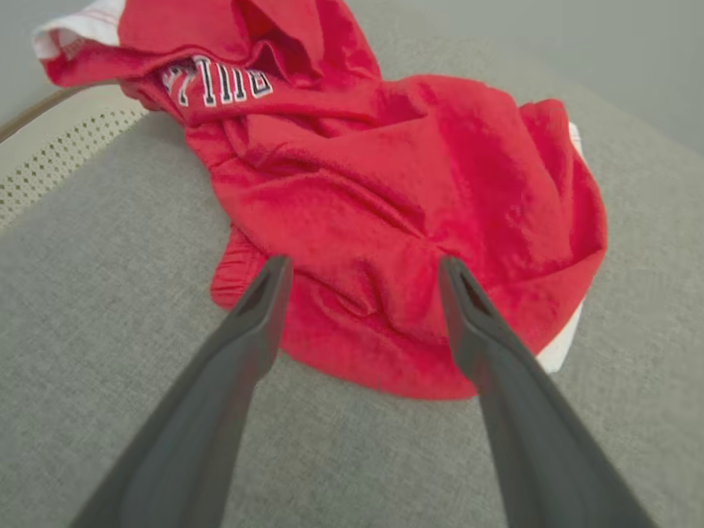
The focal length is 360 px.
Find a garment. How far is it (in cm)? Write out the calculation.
Location: (361, 177)
Endpoints: (35, 38), (580, 305)
Apparent size = √((580 − 35)² + (305 − 38)²) = 607 px
Real size ≈ 26.4 cm
Distance from the camera = focal length × real size / apparent size = 360 × 26.4 / 607 = 15.7 cm
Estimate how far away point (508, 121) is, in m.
0.18
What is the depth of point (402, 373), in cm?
14.9
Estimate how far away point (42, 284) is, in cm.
16.0
